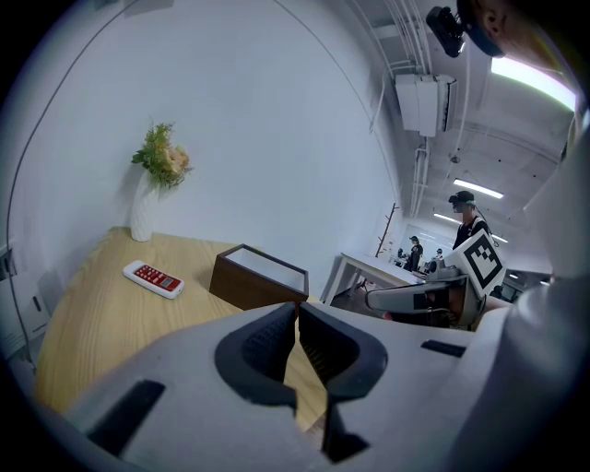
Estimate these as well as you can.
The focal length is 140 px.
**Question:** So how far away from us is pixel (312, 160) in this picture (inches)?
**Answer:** 29.8 in

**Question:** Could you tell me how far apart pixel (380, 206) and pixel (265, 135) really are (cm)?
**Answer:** 206.6 cm

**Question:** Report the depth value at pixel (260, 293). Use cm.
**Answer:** 26.3 cm

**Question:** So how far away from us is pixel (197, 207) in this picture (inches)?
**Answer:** 17.7 in

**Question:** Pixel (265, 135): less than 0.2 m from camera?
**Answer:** no

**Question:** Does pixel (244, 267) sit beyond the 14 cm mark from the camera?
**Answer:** yes

